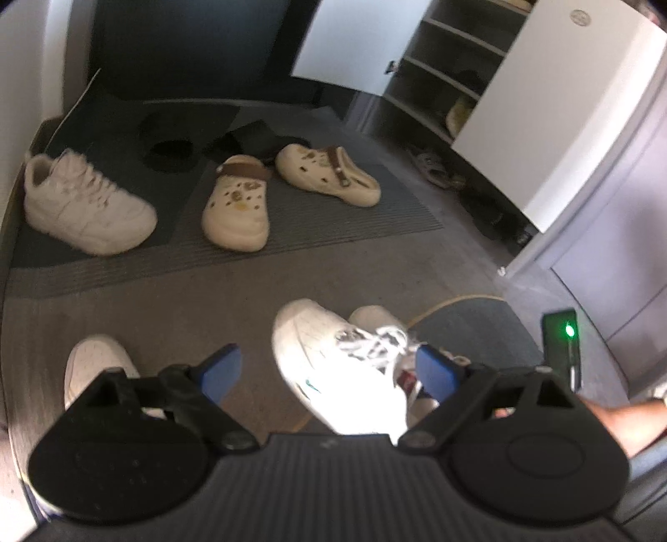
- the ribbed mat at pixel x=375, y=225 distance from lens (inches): 27.0
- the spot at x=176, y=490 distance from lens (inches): 1.7
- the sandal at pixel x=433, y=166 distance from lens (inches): 40.2
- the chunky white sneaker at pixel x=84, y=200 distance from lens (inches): 13.0
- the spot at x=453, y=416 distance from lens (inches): 2.7
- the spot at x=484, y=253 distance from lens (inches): 32.7
